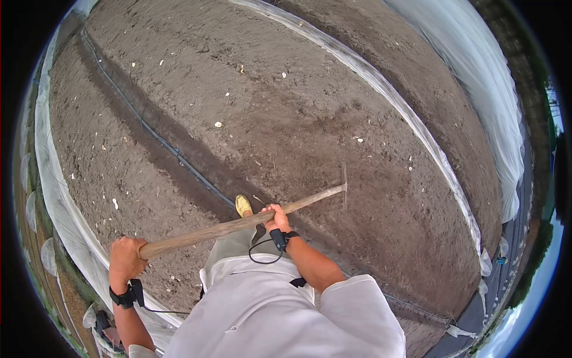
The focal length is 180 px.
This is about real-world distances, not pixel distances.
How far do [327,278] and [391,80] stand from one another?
1.835 meters

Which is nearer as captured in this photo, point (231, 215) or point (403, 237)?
point (231, 215)

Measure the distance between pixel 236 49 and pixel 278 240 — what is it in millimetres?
1338

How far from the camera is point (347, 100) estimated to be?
1.248m

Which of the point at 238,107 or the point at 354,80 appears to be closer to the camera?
the point at 238,107

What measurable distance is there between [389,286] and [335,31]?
2727 millimetres

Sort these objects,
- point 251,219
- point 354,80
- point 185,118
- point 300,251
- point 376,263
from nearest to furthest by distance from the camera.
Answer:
point 300,251, point 251,219, point 185,118, point 354,80, point 376,263

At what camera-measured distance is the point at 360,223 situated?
51.55 inches

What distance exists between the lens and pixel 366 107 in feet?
4.110

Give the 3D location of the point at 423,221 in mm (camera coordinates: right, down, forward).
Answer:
(1359, 429, 1455)

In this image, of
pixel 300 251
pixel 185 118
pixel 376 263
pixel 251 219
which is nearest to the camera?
pixel 300 251

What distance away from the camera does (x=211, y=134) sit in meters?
1.076

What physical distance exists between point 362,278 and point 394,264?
1501 millimetres

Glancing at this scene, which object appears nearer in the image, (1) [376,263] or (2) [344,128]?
(2) [344,128]

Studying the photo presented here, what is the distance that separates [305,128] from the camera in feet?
3.993

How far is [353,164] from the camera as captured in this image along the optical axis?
1277 millimetres

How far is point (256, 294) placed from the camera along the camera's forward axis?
0.299m

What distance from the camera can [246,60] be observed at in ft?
3.656

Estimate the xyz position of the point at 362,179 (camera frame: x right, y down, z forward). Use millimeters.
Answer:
(552, 7, 1299)

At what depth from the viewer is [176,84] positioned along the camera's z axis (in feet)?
3.358

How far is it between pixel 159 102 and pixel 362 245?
6.356ft

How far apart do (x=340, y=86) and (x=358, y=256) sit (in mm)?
1369

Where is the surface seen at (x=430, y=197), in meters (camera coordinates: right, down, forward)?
(1.446, 0.186, 1.453)
